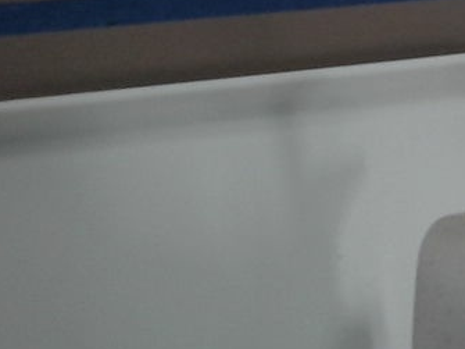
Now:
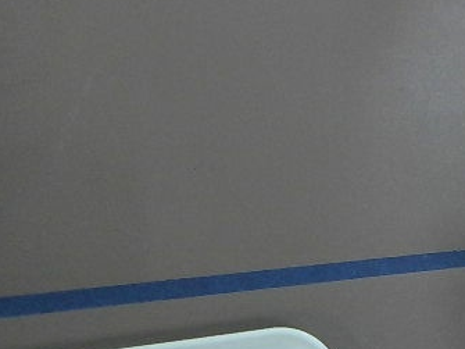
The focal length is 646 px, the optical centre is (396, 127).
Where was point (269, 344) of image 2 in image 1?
out of view
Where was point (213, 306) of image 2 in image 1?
[375, 21]
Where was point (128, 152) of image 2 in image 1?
out of view
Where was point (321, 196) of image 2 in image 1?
out of view
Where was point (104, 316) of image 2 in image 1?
[210, 31]
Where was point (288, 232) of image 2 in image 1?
out of view
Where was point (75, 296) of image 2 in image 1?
[162, 1]
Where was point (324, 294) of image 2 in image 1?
out of view
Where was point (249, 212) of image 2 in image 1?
out of view
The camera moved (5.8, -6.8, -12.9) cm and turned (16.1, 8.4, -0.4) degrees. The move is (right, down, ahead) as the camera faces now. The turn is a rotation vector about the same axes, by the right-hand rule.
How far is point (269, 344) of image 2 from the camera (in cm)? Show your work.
In image 1: out of view, so can't triangulate
Estimated depth ≈ 32.8 cm
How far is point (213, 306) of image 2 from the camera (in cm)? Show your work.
In image 1: (375, 21)
Lens distortion: small
With the camera's turn undone = (375, 21) rotated by (-16.1, -8.4, 0.4) degrees = (279, 203)
Parallax in y = 203 − 306 = -103 px
Pixels from centre = 203 − 127 = 76 px
Depth = (focal length × move down − pixels from centre × move ahead) ÷ parallax = (646 × (-6.8) − 76 × (-12.9)) ÷ (-103) = (-4392.8 − (-980.4)) ÷ (-103) = -3412.4 ÷ (-103) = 33.1 cm
